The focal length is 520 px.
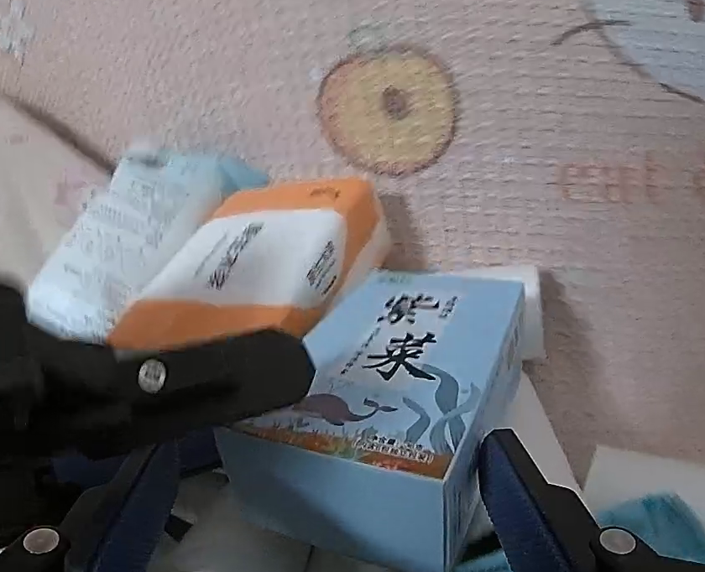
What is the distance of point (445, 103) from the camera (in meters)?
0.213

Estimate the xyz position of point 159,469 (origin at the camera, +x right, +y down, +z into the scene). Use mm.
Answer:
(-40, 38, 97)

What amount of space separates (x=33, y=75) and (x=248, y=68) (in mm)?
139

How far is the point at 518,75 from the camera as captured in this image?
0.671 feet

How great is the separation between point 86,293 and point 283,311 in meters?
0.112

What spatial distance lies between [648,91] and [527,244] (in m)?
0.095

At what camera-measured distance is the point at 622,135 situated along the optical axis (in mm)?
206

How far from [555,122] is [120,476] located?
21.2cm

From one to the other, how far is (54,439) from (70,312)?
0.497 ft

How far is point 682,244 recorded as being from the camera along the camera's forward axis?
215mm

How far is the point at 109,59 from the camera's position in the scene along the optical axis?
22.7 centimetres

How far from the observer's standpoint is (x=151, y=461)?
0.096m

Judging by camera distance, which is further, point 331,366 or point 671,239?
point 671,239

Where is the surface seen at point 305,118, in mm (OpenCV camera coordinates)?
(-21, -75, 224)

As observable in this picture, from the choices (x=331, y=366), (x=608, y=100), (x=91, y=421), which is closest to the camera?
(x=91, y=421)

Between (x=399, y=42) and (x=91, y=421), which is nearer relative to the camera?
(x=91, y=421)

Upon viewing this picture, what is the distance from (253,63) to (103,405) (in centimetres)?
17.9

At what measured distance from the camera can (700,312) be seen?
218 millimetres

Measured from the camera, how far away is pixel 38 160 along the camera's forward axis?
0.257 m

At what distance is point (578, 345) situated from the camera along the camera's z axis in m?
0.234

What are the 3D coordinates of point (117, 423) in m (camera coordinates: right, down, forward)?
(-0.045, 0.027, 0.090)

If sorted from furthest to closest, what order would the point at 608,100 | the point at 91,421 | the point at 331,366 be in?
the point at 608,100 → the point at 331,366 → the point at 91,421
